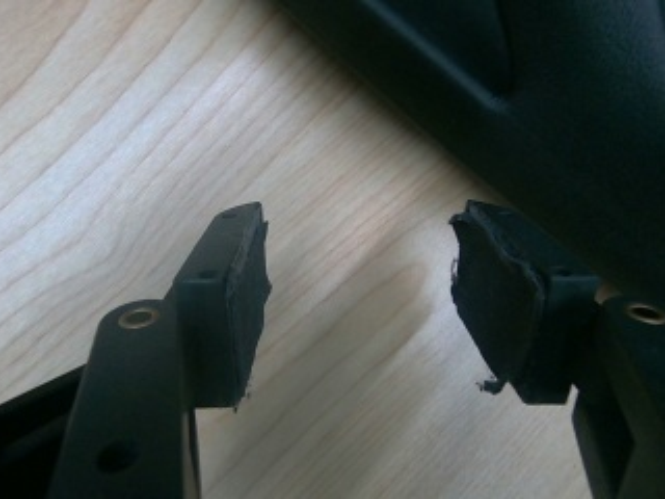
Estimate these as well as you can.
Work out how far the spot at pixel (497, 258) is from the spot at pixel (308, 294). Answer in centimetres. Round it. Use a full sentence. Going straight from the spot at pixel (497, 258) to the spot at pixel (308, 294) covers 5 centimetres.
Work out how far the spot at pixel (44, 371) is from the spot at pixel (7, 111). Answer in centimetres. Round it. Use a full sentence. Going straight from the spot at pixel (44, 371) to the spot at pixel (7, 111) covers 7 centimetres.
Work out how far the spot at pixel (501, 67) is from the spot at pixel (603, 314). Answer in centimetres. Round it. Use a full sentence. Going straight from the spot at pixel (501, 67) to the spot at pixel (603, 314) covers 6 centimetres.
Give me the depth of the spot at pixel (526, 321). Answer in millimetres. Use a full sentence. The camera is separated from the spot at pixel (526, 321) by 75 millimetres.
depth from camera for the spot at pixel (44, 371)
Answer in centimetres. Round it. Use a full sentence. In this image, the depth of the spot at pixel (44, 371) is roughly 11 centimetres.
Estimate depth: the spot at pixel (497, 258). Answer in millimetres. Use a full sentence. The depth of the spot at pixel (497, 258) is 85 millimetres.
